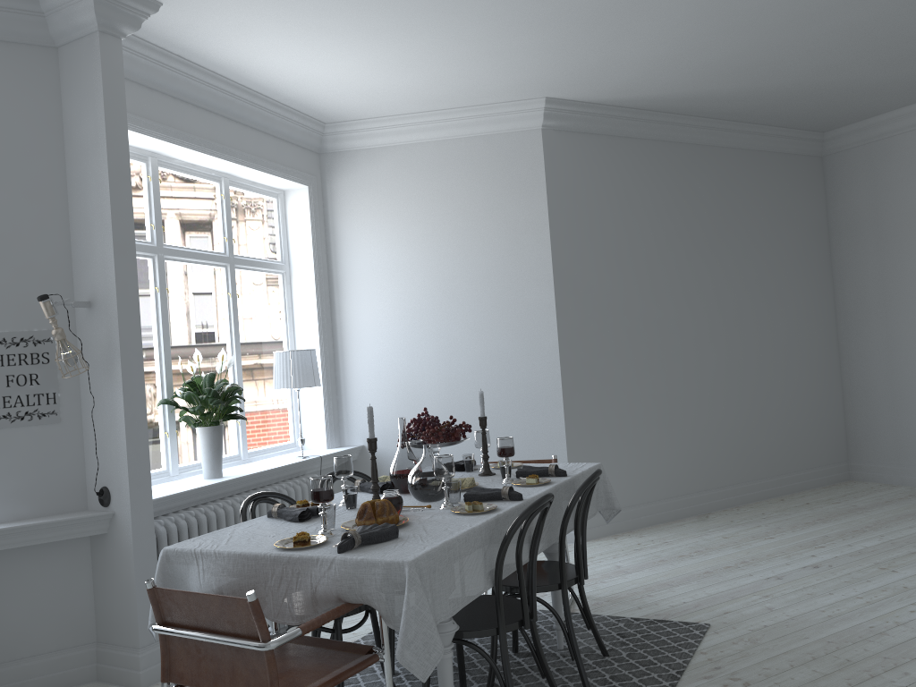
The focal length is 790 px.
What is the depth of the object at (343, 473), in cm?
349.1
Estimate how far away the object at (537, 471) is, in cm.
390.4
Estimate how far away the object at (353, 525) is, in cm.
295.9
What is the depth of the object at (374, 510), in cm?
295.6
